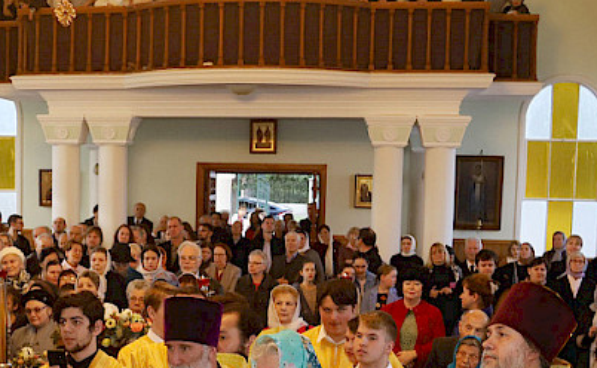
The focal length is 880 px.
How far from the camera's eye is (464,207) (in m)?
17.0

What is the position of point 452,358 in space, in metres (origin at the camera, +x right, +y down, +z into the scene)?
(0.97, 1.11, 5.76)

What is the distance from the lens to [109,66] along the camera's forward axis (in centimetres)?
1336

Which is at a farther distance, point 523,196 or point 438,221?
point 523,196

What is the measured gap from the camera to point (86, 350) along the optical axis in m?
4.13

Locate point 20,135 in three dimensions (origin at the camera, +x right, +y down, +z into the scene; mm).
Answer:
(-5862, -1014, 17976)

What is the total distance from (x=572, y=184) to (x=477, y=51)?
17.1 ft

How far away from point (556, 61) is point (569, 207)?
2.75 m

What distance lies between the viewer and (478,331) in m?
6.05

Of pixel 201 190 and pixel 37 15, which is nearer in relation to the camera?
pixel 37 15

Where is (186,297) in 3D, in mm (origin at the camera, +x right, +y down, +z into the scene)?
(-483, 488, 3752)

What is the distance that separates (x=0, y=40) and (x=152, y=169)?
414 cm

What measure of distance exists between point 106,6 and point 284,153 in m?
5.07

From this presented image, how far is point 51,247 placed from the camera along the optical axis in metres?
10.2

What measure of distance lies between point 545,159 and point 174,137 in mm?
7099

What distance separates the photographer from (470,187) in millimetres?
16994

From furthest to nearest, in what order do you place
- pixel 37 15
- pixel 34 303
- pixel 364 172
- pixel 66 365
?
pixel 364 172
pixel 37 15
pixel 34 303
pixel 66 365

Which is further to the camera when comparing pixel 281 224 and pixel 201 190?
pixel 201 190

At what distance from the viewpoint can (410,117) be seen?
13242 mm

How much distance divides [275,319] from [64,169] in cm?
835

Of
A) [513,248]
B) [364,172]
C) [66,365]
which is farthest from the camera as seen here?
[364,172]

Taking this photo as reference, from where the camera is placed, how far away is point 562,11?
55.2 ft

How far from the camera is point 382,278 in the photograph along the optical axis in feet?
28.0
